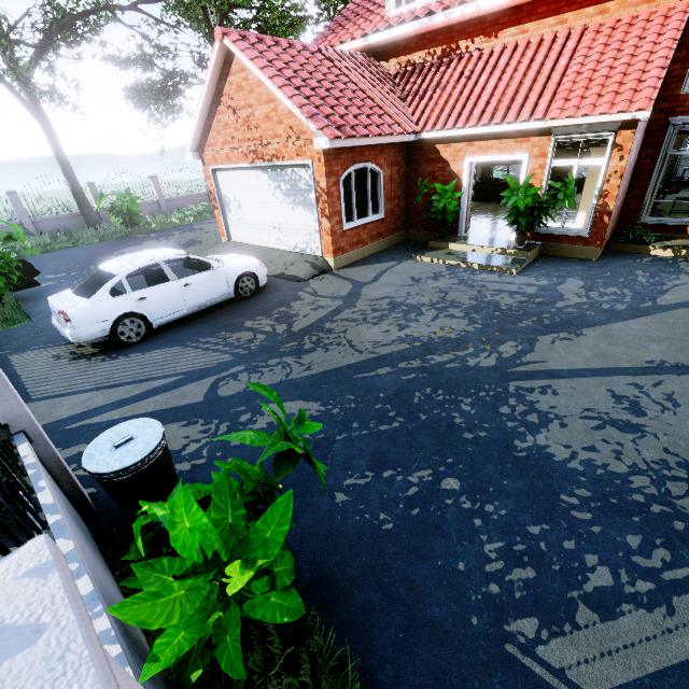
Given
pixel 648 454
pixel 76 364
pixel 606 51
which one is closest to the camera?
pixel 648 454

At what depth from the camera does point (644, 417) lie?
165 inches

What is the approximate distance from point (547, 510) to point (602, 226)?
8490mm

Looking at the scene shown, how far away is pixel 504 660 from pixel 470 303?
6.14 metres

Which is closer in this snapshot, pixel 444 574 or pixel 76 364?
pixel 444 574

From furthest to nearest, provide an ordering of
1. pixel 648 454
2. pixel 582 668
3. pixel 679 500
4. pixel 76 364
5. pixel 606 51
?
pixel 606 51 > pixel 76 364 > pixel 648 454 > pixel 679 500 > pixel 582 668

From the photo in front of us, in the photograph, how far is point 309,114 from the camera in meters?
8.20

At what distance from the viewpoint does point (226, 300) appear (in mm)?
8656

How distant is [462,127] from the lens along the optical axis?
9.73 meters

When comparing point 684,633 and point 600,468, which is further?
point 600,468

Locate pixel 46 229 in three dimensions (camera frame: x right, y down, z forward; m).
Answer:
(-14.99, -5.77, 17.34)

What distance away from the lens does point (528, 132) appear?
8.92 metres

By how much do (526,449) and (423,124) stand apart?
33.3ft

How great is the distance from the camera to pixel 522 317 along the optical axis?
22.0 feet

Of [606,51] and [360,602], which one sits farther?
[606,51]

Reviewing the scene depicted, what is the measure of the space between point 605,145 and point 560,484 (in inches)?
342

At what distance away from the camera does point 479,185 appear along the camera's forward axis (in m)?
15.8

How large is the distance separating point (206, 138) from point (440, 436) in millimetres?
12292

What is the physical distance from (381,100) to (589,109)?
5674mm

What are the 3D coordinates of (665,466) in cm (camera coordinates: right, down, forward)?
(334, 127, 358)

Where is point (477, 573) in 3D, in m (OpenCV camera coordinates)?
(1.10, 1.89, 2.84)

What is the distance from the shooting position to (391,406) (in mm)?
4723

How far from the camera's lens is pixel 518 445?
397 cm
